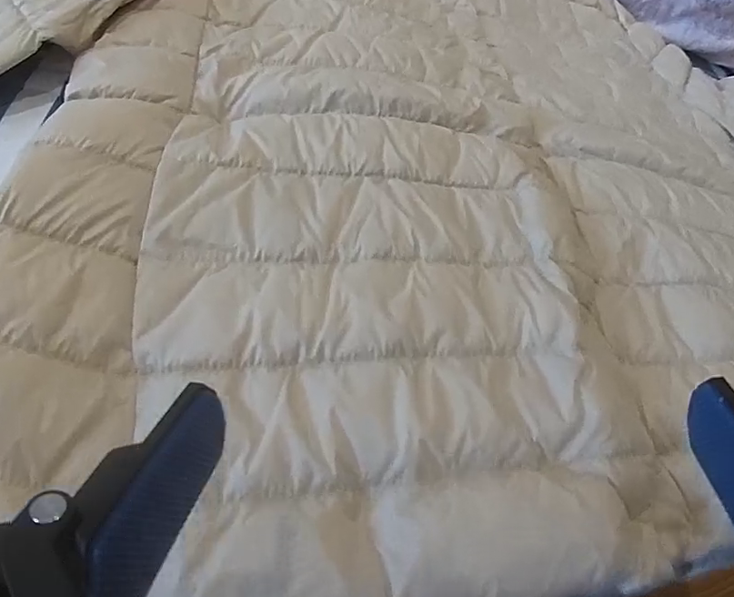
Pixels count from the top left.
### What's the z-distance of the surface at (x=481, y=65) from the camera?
About 342 mm.

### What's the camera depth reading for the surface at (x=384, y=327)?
The camera is 205 mm from the surface at (x=384, y=327).

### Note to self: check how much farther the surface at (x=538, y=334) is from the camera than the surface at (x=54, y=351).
The gap is 38 mm.

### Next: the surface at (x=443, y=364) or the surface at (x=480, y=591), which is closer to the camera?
The surface at (x=480, y=591) is in front.

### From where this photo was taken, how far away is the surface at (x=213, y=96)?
About 263 mm.

